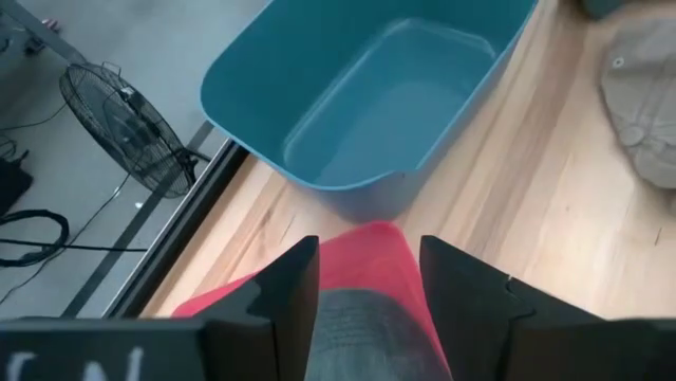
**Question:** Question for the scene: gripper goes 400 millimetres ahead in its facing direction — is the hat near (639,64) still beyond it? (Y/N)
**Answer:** N

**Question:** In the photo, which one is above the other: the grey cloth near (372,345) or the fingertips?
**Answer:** The fingertips

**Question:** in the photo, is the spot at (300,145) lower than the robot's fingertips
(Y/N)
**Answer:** N

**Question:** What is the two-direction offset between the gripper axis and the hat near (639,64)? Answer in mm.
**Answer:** Right: 234 millimetres / up: 61 millimetres

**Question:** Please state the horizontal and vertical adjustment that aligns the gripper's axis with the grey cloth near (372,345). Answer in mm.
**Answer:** Right: 9 millimetres / down: 108 millimetres

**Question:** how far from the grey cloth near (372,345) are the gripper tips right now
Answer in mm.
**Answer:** 130 millimetres

